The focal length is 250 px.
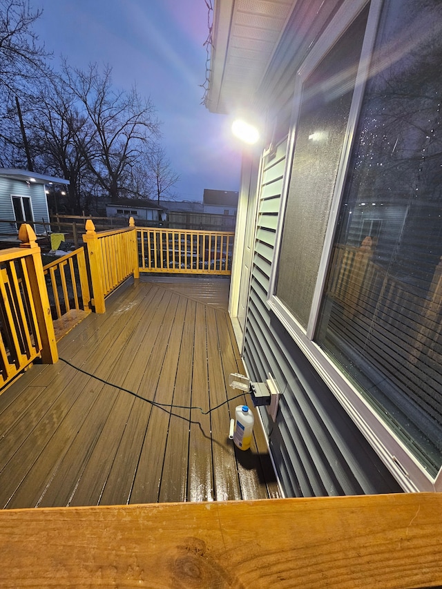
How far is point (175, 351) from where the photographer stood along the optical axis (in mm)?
2738

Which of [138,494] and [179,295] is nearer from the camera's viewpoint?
[138,494]

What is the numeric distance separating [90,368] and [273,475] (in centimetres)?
184

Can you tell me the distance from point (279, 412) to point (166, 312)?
255cm

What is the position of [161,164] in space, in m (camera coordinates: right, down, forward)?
(-4.79, -10.40, 19.80)

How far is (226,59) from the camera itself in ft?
6.56

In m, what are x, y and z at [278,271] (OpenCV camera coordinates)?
(0.42, -0.17, 1.81)

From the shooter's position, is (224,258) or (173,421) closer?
(173,421)

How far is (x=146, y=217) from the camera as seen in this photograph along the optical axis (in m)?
18.1

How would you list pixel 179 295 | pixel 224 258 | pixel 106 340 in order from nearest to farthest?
pixel 106 340
pixel 179 295
pixel 224 258

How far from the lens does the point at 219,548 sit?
1.14ft

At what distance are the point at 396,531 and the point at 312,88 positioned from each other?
1.85m

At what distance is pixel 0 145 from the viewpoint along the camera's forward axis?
1357 cm

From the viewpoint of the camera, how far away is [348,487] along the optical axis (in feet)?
2.91

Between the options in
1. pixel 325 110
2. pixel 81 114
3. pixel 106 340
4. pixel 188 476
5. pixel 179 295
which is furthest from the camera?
pixel 81 114

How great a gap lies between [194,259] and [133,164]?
45.0ft

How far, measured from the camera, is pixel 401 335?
2.38 feet

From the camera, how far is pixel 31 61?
12133mm

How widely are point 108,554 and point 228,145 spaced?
458 centimetres

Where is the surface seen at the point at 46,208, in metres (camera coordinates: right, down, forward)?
(-9.35, -4.59, 13.25)

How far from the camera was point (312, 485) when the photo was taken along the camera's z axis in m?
1.14

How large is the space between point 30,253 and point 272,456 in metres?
2.42

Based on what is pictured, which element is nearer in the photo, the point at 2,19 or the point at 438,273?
the point at 438,273
